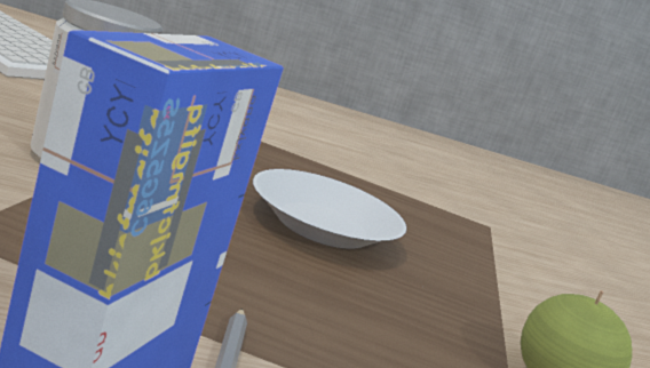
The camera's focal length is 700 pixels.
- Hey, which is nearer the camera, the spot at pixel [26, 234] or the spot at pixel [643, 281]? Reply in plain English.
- the spot at pixel [26, 234]
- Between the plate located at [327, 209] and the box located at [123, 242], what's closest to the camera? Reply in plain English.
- The box is closer.
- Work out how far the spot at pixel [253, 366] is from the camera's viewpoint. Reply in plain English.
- Approximately 40.3 cm.
